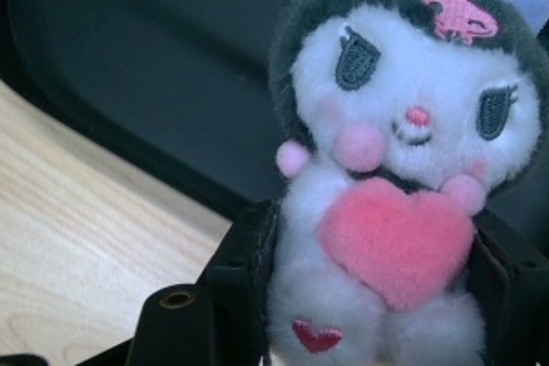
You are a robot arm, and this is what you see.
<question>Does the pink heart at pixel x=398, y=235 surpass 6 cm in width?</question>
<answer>no</answer>
